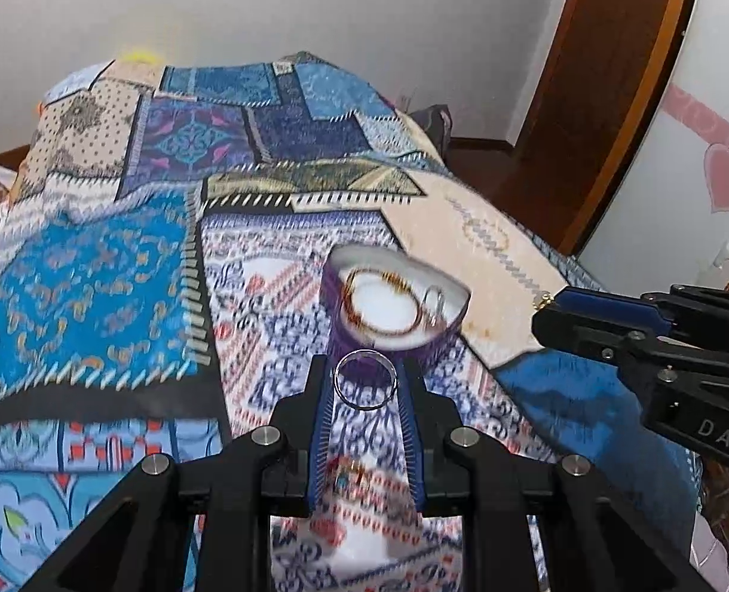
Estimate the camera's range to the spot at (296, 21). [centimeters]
approx. 111.2cm
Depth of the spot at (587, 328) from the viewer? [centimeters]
approx. 12.4cm
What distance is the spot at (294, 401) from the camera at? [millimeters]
approx. 96mm
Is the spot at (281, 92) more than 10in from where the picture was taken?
yes
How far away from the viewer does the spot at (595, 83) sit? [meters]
approx. 1.354m
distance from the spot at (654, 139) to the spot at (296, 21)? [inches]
approx. 53.1in
